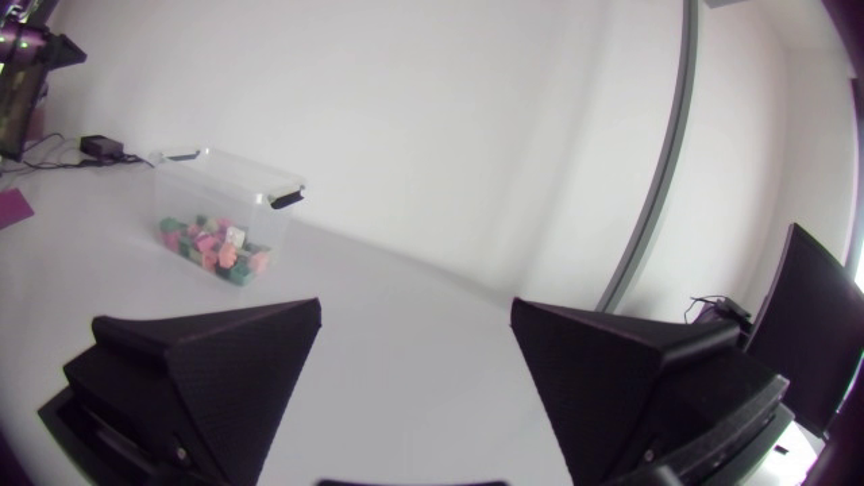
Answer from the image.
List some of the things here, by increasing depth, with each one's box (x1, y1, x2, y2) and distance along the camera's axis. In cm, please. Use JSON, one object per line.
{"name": "clear plastic box", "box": [150, 147, 305, 286], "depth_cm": 39.8}
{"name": "pink foam block", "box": [194, 234, 217, 252], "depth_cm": 42.3}
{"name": "pink foam block", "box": [219, 243, 238, 269], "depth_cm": 42.5}
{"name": "pink foam block", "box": [162, 231, 181, 252], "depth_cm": 43.2}
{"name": "green foam block", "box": [230, 265, 255, 286], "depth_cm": 44.1}
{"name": "pink foam block", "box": [248, 251, 269, 274], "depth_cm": 47.0}

